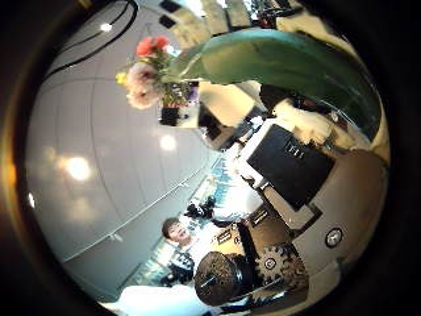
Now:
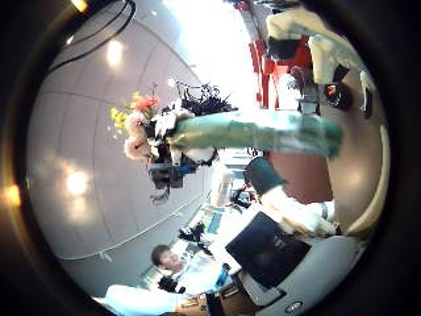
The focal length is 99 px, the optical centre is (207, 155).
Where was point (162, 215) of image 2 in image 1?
[170, 186]
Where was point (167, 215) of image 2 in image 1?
[175, 185]
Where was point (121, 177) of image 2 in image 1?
[125, 151]
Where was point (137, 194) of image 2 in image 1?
[143, 167]
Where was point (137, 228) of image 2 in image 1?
[147, 201]
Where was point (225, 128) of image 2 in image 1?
moved
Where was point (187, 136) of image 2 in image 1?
moved
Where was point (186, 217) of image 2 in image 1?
[192, 187]
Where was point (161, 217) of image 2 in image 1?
[168, 188]
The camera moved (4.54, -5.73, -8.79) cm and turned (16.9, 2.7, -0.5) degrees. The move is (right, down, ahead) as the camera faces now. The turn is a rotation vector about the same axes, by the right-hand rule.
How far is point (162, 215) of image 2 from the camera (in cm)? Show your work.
Same point in image 1: (170, 186)
Lens distortion: too large to triangulate
Depth ≈ 190.8 cm
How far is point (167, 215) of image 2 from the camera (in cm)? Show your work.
Same point in image 1: (175, 185)
Lens distortion: too large to triangulate
Depth ≈ 206.5 cm
